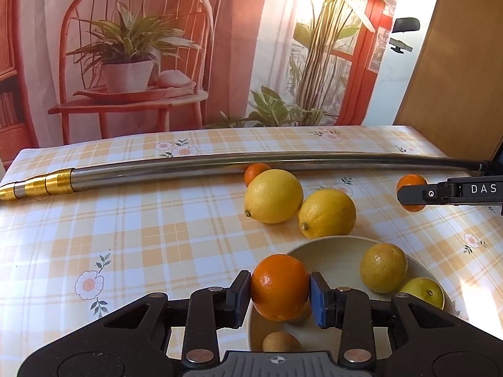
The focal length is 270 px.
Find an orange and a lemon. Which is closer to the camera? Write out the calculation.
Orange: pixel (280, 279), depth ≈ 13.8 cm
Lemon: pixel (328, 213), depth ≈ 25.2 cm
Compare the depths: 13.8 < 25.2
Closer to the camera: orange
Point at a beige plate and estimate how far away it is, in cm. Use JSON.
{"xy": [333, 256], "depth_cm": 25.3}
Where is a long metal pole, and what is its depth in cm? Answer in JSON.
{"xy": [67, 180], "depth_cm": 24.7}
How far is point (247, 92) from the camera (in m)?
0.68
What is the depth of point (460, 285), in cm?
26.7
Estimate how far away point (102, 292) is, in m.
0.19
